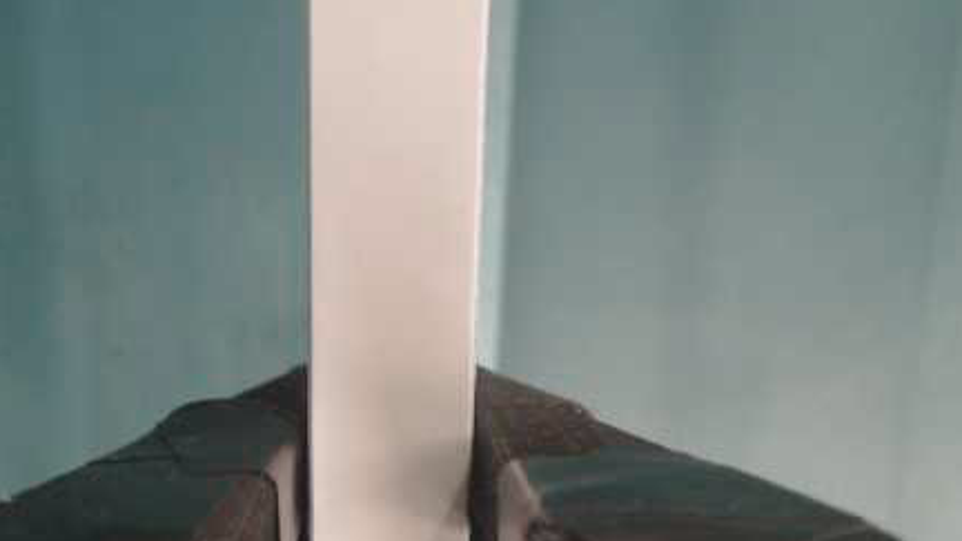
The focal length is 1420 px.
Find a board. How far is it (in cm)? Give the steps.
Pixel: (401, 103)
Edges: (310, 277), (477, 277)
Size in pixels = 477 - 310 = 167 px
Real size ≈ 1.5 cm
Distance = focal length × real size / size in pixels = 1420 × 1.5 / 167 = 12.8 cm
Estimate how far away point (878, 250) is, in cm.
48.5
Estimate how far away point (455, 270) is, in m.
0.12
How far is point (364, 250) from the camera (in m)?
0.12
